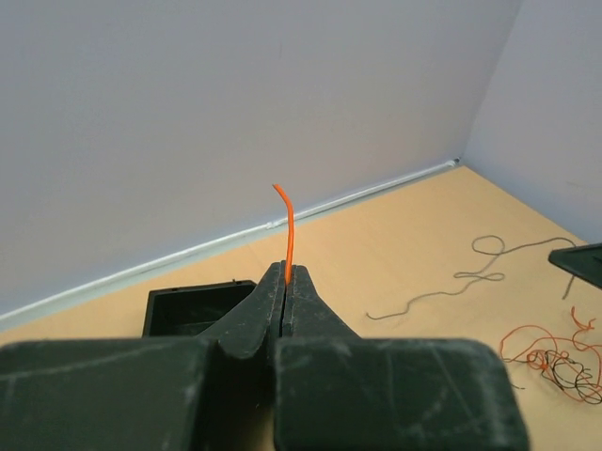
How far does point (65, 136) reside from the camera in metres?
0.463

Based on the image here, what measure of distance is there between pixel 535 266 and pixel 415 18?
0.497 m

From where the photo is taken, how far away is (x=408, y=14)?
61.3 centimetres

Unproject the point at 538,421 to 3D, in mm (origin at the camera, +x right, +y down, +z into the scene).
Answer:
(306, 249, 475)

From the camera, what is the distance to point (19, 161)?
45.3 centimetres

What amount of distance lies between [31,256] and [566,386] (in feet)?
2.599

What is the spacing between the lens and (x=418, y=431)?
29 millimetres

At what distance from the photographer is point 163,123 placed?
51.7 centimetres

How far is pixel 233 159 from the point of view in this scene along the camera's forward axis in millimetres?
615

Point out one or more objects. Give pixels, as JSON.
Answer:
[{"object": "orange wire", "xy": [290, 230]}]

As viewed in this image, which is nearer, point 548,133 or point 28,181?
point 28,181

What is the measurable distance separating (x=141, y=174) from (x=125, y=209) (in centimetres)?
6.6

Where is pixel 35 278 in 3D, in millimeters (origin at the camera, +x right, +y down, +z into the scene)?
(-415, 74, 563)

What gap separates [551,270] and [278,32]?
629 mm

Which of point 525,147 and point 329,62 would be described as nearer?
point 329,62

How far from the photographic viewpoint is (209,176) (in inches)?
24.06

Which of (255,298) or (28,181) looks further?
(28,181)

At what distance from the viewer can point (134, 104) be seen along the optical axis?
1.582 feet
